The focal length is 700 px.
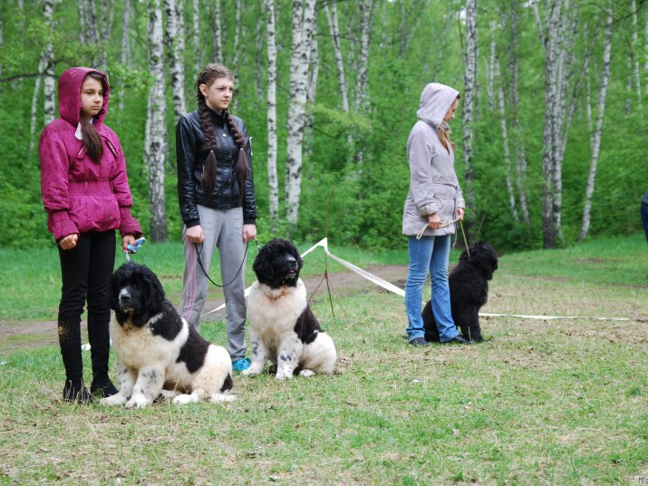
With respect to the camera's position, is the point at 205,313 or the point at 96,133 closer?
the point at 96,133

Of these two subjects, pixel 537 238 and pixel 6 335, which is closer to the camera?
pixel 6 335

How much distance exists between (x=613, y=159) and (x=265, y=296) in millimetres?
20695

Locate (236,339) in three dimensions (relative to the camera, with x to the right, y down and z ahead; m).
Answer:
(-0.78, 0.86, 6.31)

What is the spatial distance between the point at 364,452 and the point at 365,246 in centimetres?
1879

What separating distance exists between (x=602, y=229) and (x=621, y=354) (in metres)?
23.7

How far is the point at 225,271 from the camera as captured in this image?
20.0 feet

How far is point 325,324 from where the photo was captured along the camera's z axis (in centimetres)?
889

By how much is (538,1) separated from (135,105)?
628 inches

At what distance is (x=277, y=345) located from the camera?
19.3 feet

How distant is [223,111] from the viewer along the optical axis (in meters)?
5.95

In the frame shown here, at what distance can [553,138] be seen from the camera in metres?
23.4

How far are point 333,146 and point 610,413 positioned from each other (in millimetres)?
22844

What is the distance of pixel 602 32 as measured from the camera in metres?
31.7

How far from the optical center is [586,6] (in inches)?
840

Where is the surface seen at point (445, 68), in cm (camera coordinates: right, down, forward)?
(780, -1122, 4538)

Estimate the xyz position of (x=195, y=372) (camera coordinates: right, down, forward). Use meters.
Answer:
(-0.91, 0.91, 4.96)

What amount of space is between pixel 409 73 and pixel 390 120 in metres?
2.08

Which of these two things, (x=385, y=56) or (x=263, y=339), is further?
(x=385, y=56)

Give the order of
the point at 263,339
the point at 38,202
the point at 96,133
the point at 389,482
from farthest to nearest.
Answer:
the point at 38,202, the point at 263,339, the point at 96,133, the point at 389,482

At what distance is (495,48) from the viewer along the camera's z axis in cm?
3183

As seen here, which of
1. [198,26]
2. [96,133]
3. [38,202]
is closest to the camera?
[96,133]

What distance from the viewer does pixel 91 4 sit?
2501 centimetres
